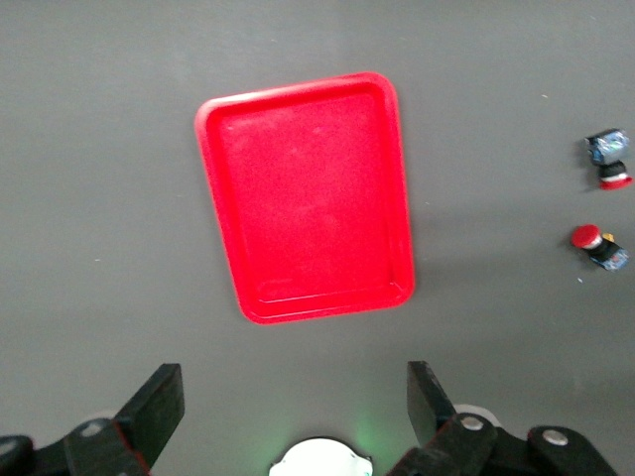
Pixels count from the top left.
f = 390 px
3D distance between the point at (x=504, y=192) and the empty red tray at (x=307, y=198) = 29 cm.
the empty red tray at (x=307, y=198) depth from viewpoint = 56 cm.
the point at (x=292, y=208) depth = 57 cm.
straight-line distance the point at (x=170, y=242) to the point at (x=520, y=177) = 53 cm.
